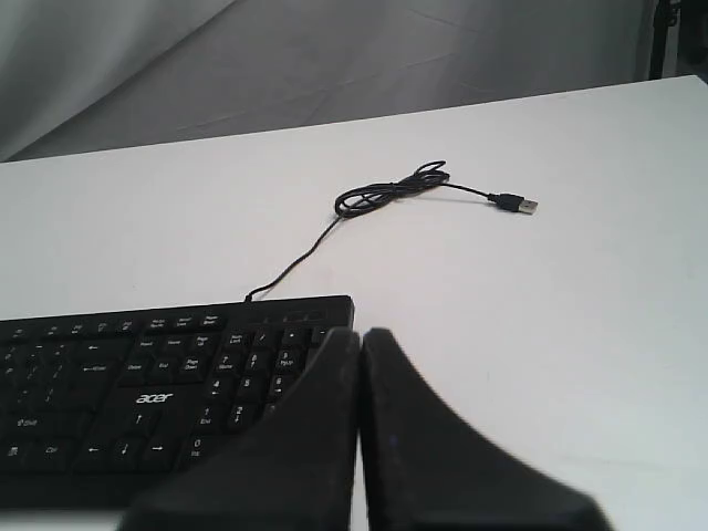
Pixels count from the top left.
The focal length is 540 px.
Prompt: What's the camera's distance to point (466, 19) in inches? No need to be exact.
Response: 40 in

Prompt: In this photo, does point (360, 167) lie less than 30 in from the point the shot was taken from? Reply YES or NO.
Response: YES

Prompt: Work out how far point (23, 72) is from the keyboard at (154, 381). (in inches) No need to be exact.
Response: 41 in

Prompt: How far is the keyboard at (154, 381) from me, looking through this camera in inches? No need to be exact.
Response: 13 in

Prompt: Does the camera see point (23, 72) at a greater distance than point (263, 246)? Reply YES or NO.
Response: YES

